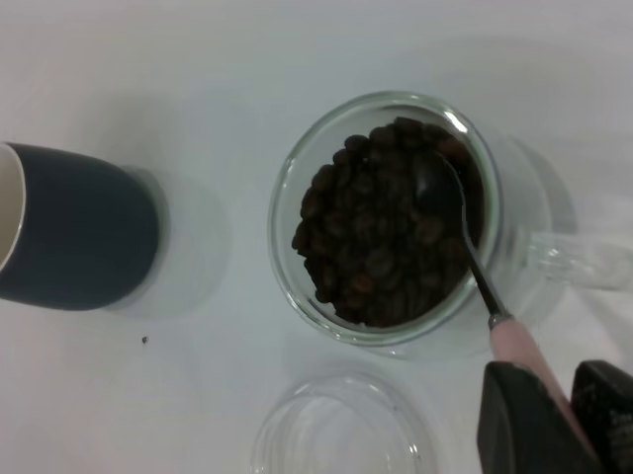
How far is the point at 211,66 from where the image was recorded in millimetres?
372

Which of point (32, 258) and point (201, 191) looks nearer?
point (32, 258)

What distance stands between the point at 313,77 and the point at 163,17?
0.136 meters

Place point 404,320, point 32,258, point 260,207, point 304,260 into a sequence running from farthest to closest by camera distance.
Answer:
1. point 260,207
2. point 32,258
3. point 304,260
4. point 404,320

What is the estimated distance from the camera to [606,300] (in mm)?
237

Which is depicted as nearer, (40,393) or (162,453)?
(162,453)

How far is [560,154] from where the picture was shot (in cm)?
25.4

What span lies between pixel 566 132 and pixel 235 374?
7.98 inches

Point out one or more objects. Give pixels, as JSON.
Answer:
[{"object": "pink spoon", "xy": [523, 348]}]

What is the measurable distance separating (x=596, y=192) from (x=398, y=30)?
12.8 cm

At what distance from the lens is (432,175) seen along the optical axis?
0.211 metres

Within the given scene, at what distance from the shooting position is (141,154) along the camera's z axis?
39.3cm

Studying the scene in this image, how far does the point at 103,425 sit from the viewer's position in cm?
37.5

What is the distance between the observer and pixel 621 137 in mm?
243

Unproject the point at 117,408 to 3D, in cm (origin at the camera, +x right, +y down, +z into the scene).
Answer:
(-11.9, 10.2, 37.1)

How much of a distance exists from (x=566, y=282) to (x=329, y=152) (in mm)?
110

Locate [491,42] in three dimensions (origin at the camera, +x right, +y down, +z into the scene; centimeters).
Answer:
(8.2, -9.2, 27.8)

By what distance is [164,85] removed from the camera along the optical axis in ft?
1.285
